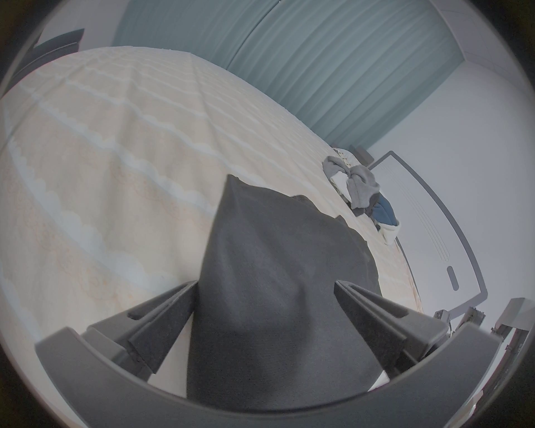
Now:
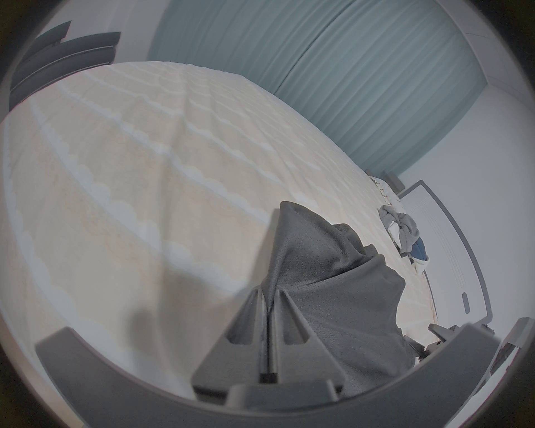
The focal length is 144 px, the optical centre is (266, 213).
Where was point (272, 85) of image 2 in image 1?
[225, 59]
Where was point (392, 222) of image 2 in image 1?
[338, 172]
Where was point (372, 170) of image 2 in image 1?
[338, 144]
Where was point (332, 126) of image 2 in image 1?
[290, 98]
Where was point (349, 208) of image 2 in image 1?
[231, 127]
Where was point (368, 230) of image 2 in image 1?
[269, 157]
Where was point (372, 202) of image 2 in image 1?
[318, 156]
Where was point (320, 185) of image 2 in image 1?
[178, 101]
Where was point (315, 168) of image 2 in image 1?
[192, 94]
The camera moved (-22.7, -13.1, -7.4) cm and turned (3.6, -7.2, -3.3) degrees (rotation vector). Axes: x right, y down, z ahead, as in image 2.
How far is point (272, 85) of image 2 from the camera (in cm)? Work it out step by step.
Match in image 1: (225, 59)
Lens distortion: too large to triangulate
Depth ≈ 105.2 cm
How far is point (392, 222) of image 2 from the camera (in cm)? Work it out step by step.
Match in image 1: (338, 172)
Lens distortion: too large to triangulate
Depth ≈ 48.5 cm
